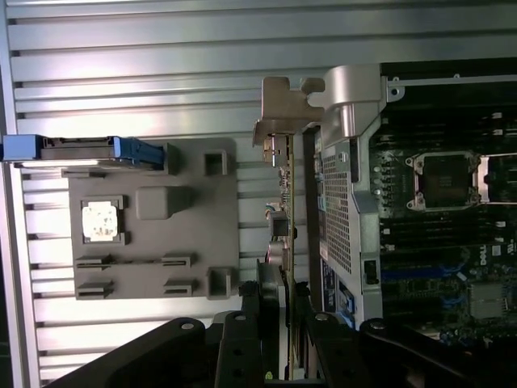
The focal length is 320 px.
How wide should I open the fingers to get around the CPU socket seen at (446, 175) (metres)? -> Something like 0.082 metres.
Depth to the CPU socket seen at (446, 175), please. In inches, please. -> About 15.9 inches from the camera.
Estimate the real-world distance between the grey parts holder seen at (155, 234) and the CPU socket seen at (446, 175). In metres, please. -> Looks like 0.383 metres.
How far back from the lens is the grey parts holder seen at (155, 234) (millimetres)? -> Maybe 416 millimetres.
